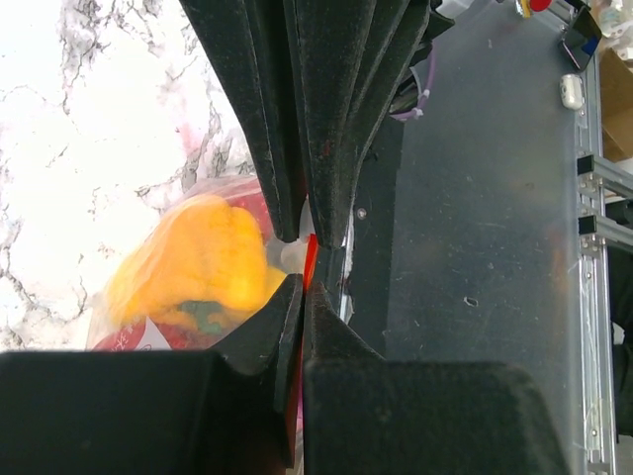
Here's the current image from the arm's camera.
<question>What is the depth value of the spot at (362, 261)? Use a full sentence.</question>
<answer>The camera sees the spot at (362, 261) at a depth of 17.3 in.</answer>
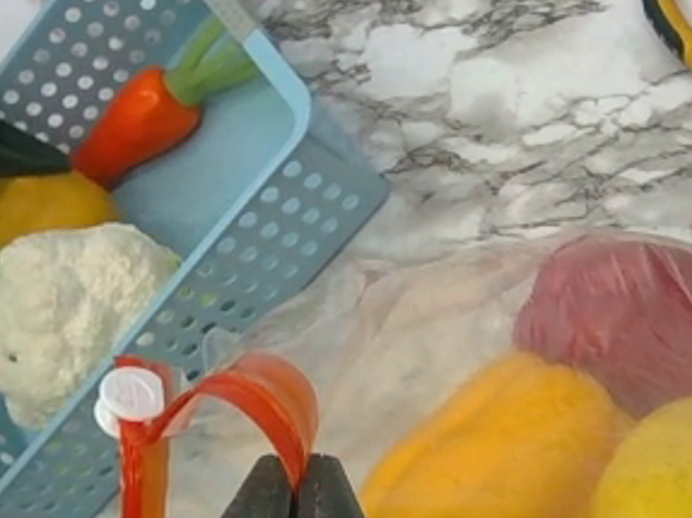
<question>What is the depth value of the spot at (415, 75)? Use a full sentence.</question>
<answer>The camera sees the spot at (415, 75) at a depth of 18.8 in.</answer>
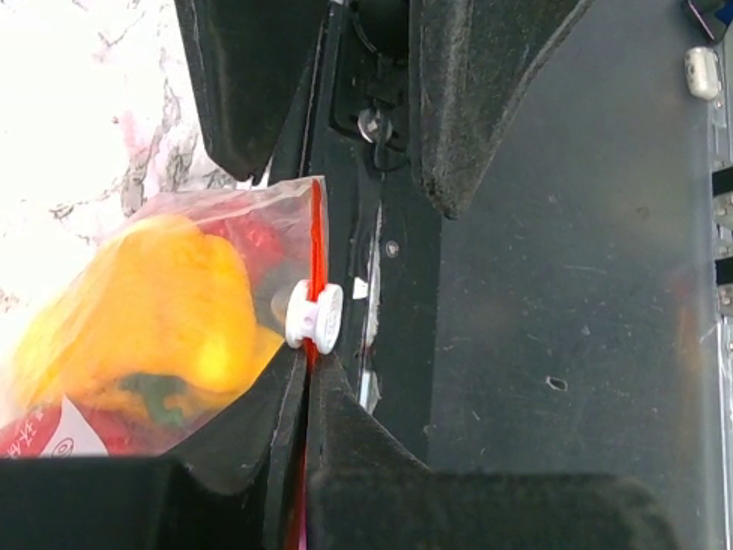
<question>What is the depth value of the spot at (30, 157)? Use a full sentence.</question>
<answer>The camera sees the spot at (30, 157) at a depth of 13.1 in.</answer>
